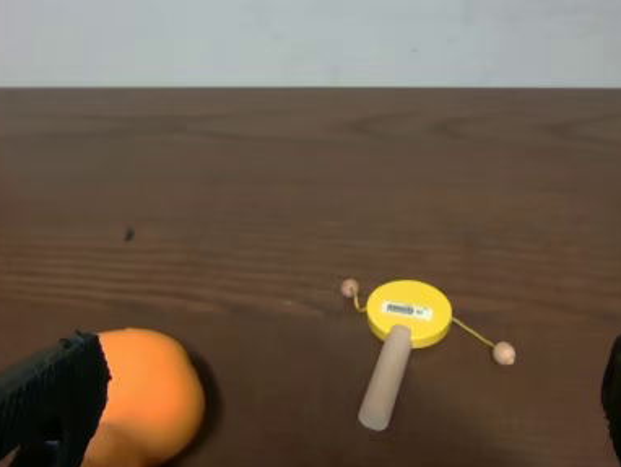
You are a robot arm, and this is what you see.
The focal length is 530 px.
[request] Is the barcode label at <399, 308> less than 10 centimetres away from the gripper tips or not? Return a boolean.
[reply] false
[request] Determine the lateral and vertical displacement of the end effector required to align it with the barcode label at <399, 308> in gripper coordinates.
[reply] 3.0 centimetres to the right, 13.4 centimetres down
